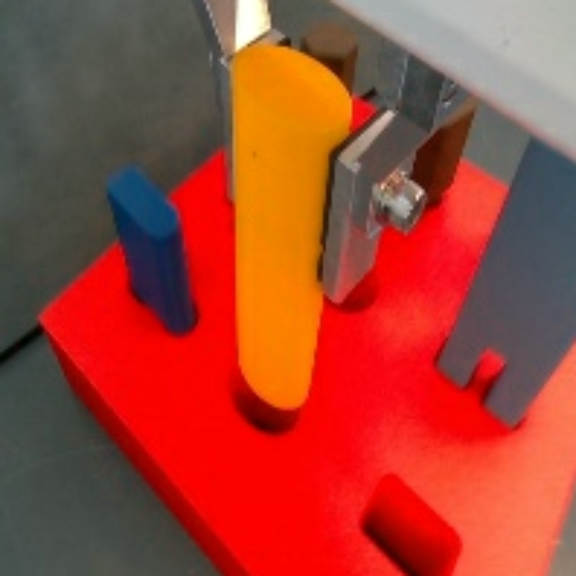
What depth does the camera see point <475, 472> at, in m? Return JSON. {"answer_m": 0.194}
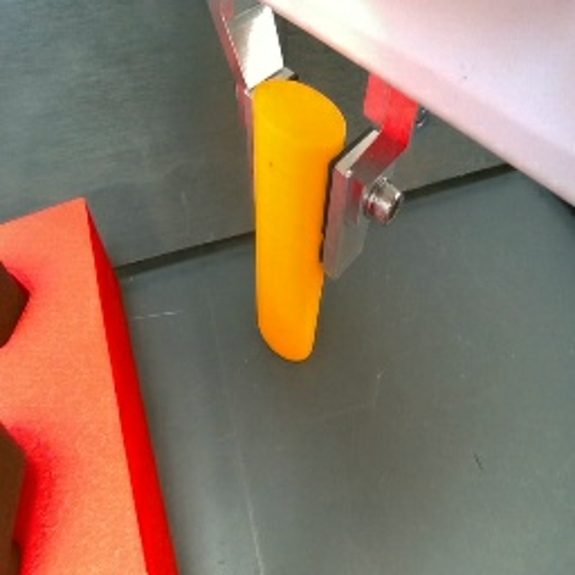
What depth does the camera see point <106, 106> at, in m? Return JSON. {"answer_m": 0.195}
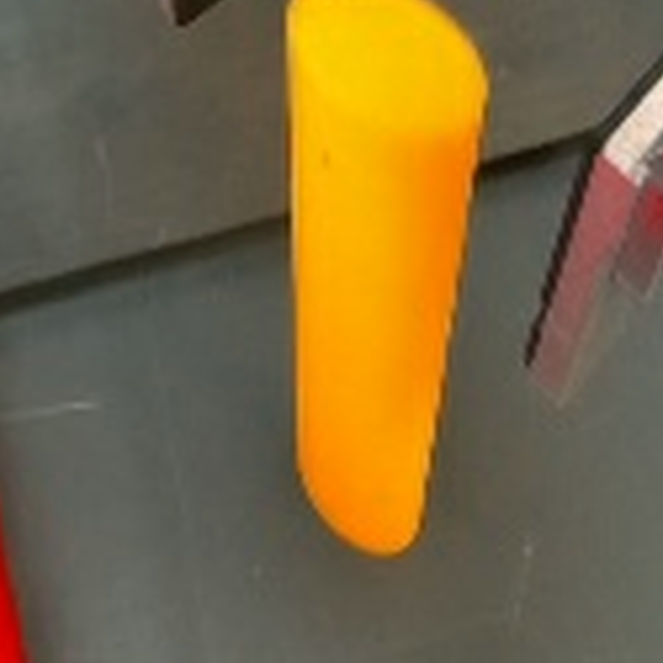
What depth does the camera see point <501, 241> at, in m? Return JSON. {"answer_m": 0.244}
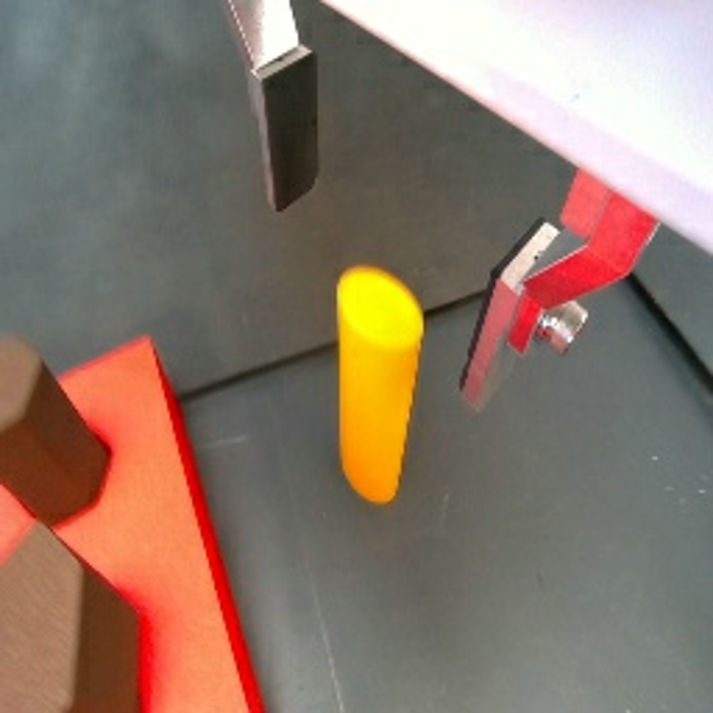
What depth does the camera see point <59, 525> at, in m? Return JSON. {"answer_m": 0.170}
